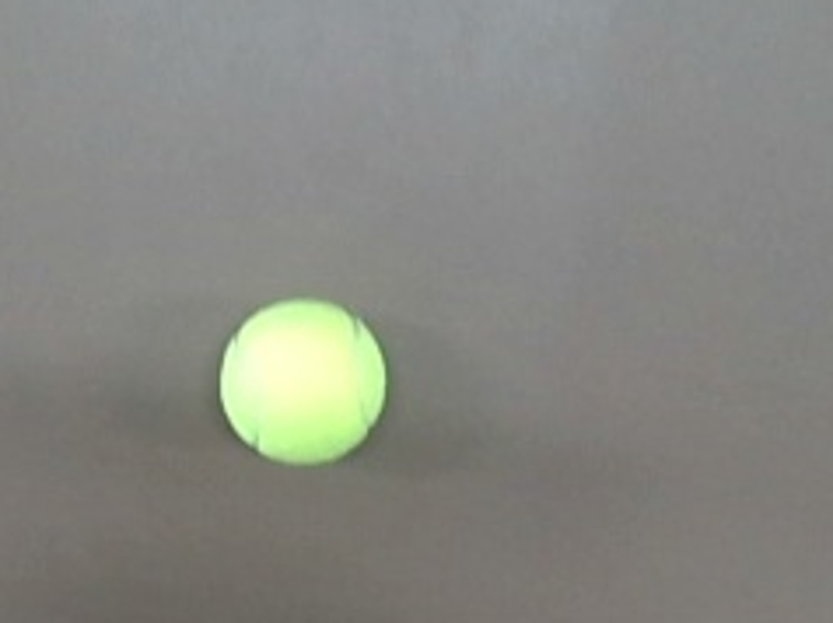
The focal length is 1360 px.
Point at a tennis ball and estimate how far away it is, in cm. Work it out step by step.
Location: (299, 376)
Edges: (222, 383), (383, 383)
Span in pixels = 383 - 222 = 161 px
Physical span ≈ 6.2 cm
Depth = focal length * physical span / span in pixels = 1360 * 6.2 / 161 = 52.4 cm
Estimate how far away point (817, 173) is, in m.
0.54
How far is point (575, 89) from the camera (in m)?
0.53
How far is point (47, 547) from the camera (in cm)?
57.9
